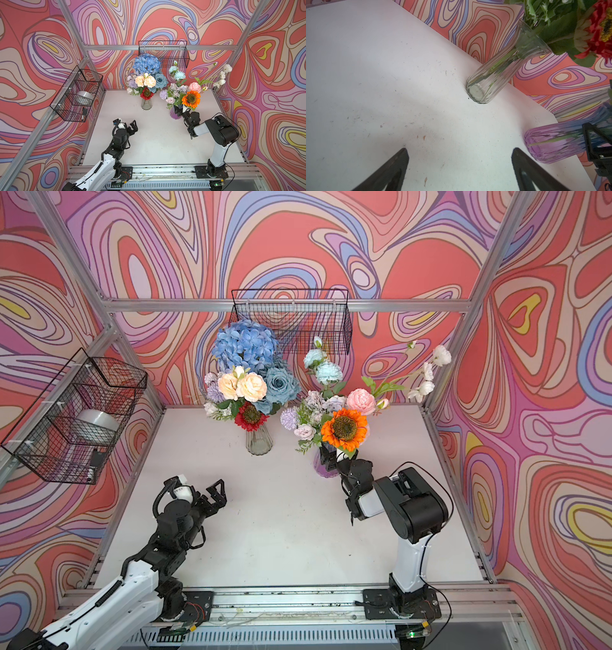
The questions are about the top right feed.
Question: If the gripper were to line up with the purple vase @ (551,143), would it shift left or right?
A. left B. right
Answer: B

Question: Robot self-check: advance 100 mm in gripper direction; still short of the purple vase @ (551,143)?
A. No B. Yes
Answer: B

